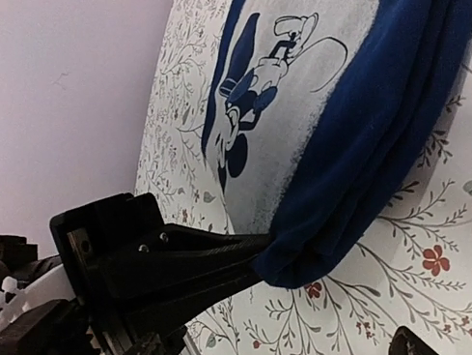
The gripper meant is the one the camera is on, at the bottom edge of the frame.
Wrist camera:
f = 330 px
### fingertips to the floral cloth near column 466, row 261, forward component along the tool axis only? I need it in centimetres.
Something like 3.2 cm.

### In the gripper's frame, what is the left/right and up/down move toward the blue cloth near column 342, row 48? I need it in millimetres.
It's 38 mm to the right and 80 mm up in the gripper's frame.

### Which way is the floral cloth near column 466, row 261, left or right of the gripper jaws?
Confirmed: right.

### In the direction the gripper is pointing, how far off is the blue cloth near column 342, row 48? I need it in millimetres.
The blue cloth near column 342, row 48 is 124 mm ahead.

